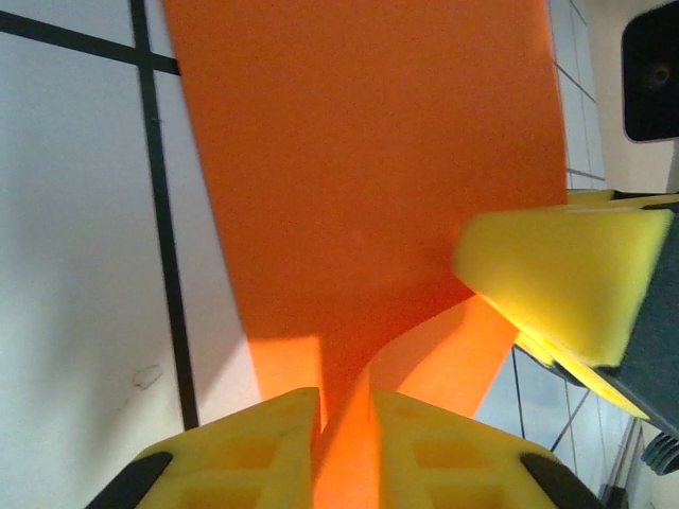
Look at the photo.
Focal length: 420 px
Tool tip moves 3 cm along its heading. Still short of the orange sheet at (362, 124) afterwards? yes
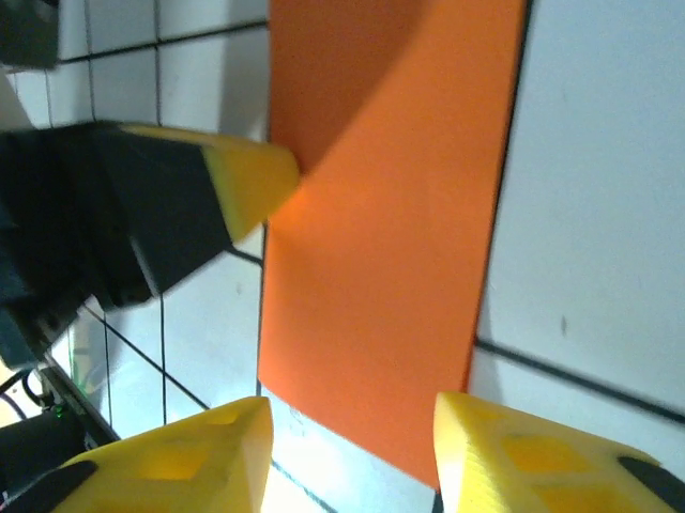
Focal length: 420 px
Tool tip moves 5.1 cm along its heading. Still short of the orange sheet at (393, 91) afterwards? yes
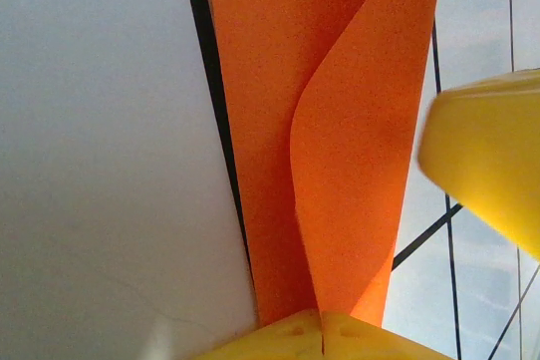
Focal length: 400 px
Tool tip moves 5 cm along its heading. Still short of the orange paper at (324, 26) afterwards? no
